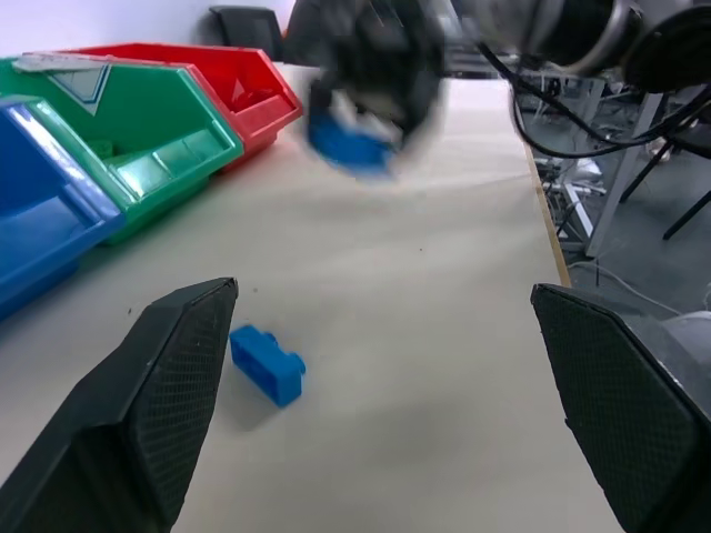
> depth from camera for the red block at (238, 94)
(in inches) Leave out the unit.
13.1
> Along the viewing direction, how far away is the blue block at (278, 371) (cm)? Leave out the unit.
15.1
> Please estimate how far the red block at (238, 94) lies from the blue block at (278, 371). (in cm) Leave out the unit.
25.6
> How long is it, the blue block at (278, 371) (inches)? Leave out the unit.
1.4
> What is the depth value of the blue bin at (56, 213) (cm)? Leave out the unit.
18.8
